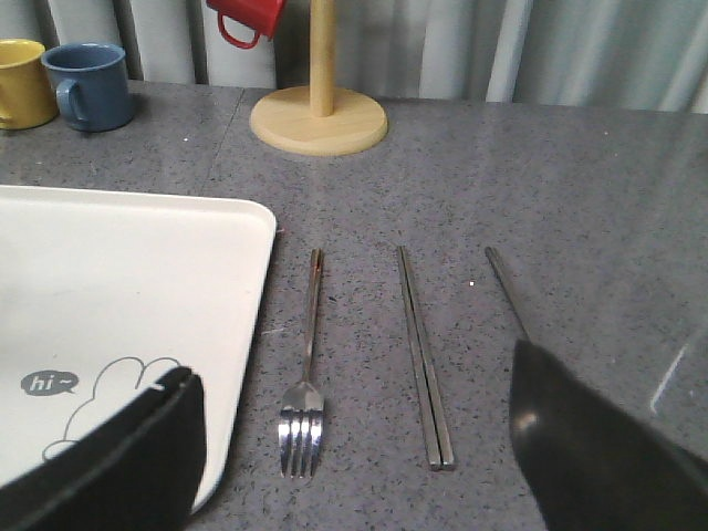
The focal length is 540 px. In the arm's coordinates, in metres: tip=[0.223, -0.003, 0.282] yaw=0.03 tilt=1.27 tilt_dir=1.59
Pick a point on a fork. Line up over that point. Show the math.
Fork: at (303, 403)
Where the gripper would land: below the image
Gap right in the image ≈ -0.031 m
Gap up in the image ≈ 0.125 m
Image right, in the arm's axes = (cos(yaw), sin(yaw)) = (cos(0.03), sin(0.03)) = (1.000, 0.030)
Image up, in the arm's axes = (-sin(yaw), cos(yaw)) = (-0.030, 1.000)
Move = gap right × image right + gap up × image up = -0.031 × (1.000, 0.030) + 0.125 × (-0.030, 1.000) = (-0.035, 0.124) m
Target = tip + move = (0.223, -0.003) + (-0.035, 0.124) = (0.188, 0.121) m
Length of the move = √((-0.035)² + 0.124²) = 0.129 m
Lined up before moving (within 0.02 m)? 0.129 ≥ 0.02, so no
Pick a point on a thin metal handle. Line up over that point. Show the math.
Thin metal handle: at (315, 260)
Where the gripper would land: below the image
Gap right in the image ≈ -0.029 m
Gap up in the image ≈ 0.251 m
Image right, in the arm's axes = (cos(yaw), sin(yaw)) = (cos(0.03), sin(0.03)) = (1.000, 0.030)
Image up, in the arm's axes = (-sin(yaw), cos(yaw)) = (-0.030, 1.000)
Move = gap right × image right + gap up × image up = -0.029 × (1.000, 0.030) + 0.251 × (-0.030, 1.000) = (-0.037, 0.250) m
Target = tip + move = (0.223, -0.003) + (-0.037, 0.250) = (0.186, 0.247) m
Length of the move = √((-0.037)² + 0.250²) = 0.253 m
Lined up before moving (within 0.02 m)? 0.253 ≥ 0.02, so no
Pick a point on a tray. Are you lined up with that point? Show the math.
Tray: at (126, 287)
Where the gripper would land: below the image
Gap right in the image ≈ -0.160 m
Gap up in the image ≈ 0.215 m
Image right, in the arm's axes = (cos(yaw), sin(yaw)) = (cos(0.03), sin(0.03)) = (1.000, 0.030)
Image up, in the arm's axes = (-sin(yaw), cos(yaw)) = (-0.030, 1.000)
Move = gap right × image right + gap up × image up = -0.160 × (1.000, 0.030) + 0.215 × (-0.030, 1.000) = (-0.166, 0.210) m
Target = tip + move = (0.223, -0.003) + (-0.166, 0.210) = (0.057, 0.207) m
Length of the move = √((-0.166)² + 0.210²) = 0.268 m
Lined up (within 0.02 m)? 0.268 ≥ 0.02, so no
